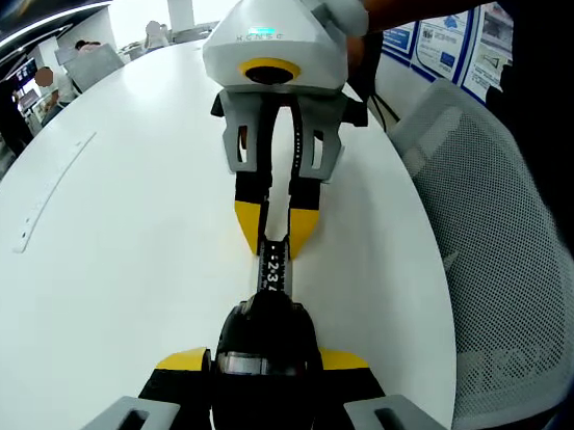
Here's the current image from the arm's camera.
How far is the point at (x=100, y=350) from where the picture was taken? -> 11.8 centimetres
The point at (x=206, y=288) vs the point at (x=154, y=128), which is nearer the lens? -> the point at (x=206, y=288)
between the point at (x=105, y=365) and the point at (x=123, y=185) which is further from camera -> the point at (x=123, y=185)
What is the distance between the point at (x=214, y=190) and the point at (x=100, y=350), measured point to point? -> 20.7 centimetres
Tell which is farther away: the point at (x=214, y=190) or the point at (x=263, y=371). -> the point at (x=214, y=190)
